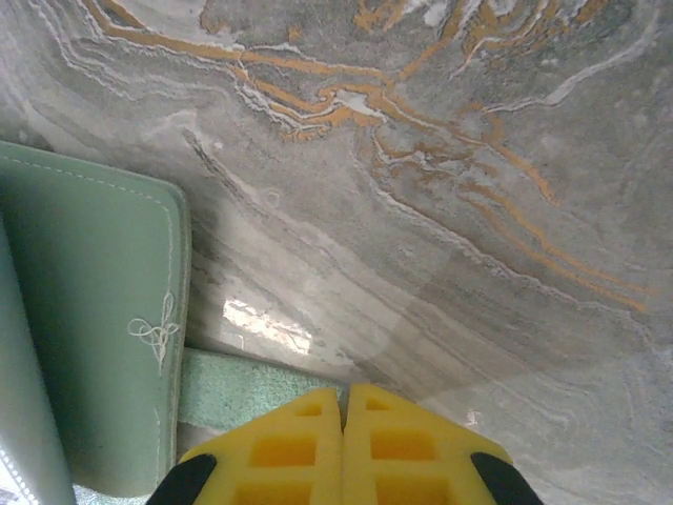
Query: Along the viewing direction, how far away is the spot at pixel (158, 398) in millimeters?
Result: 104 mm
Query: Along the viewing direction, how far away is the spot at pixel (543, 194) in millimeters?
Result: 81 mm
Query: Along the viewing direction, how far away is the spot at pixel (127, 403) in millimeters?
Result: 106 mm
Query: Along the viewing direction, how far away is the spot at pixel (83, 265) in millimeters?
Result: 99 mm
